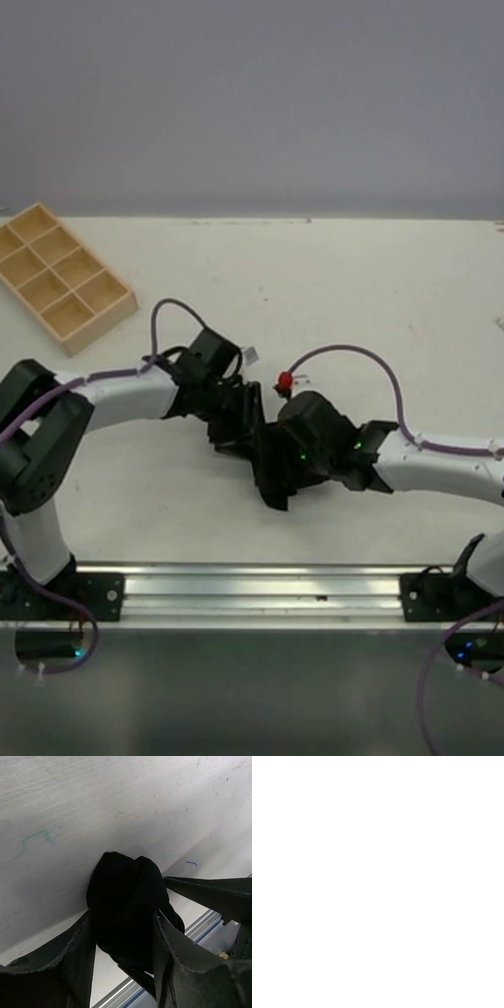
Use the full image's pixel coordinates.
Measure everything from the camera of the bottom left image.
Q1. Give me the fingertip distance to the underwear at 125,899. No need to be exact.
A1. 1 cm

